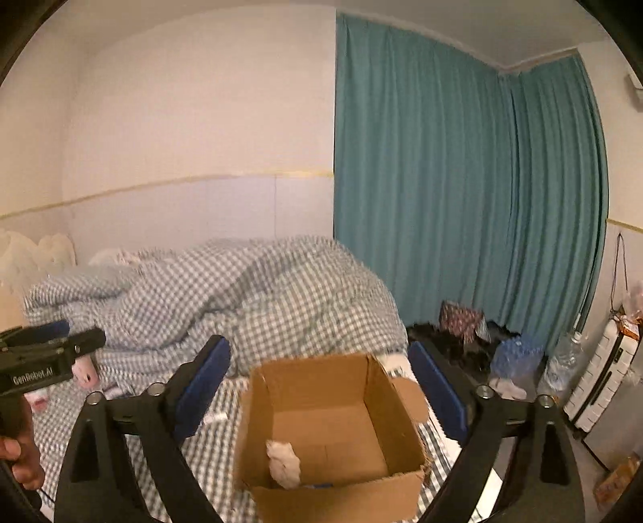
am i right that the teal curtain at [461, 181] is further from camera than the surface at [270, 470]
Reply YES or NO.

YES

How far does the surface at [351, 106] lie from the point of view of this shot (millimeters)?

1270 millimeters

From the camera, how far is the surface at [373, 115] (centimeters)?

131.2 centimeters

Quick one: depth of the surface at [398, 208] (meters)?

1.516 meters

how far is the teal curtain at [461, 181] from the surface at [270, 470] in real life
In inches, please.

75.4 inches

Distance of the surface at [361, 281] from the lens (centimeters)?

74.4 centimeters

